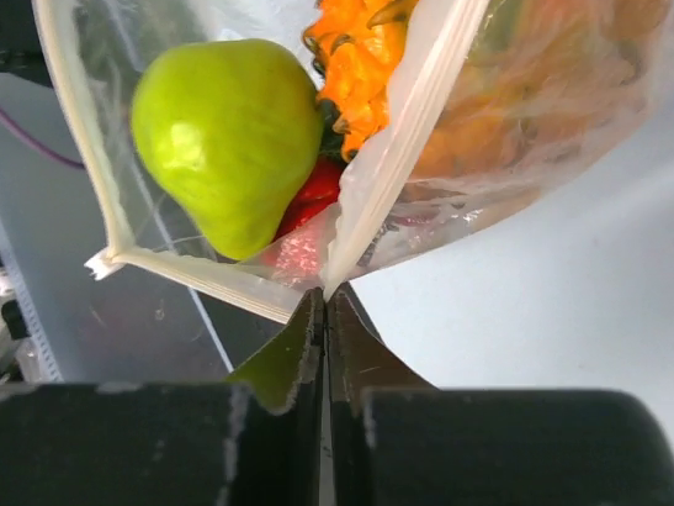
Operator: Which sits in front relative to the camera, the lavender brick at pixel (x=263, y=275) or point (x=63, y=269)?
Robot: This image doesn't seem to have a lavender brick in it.
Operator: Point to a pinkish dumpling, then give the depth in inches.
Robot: I can't spot any pinkish dumpling.
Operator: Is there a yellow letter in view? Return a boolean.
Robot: false
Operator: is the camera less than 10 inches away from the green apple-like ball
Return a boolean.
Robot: true
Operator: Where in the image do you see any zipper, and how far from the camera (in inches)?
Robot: (x=430, y=78), 4 inches
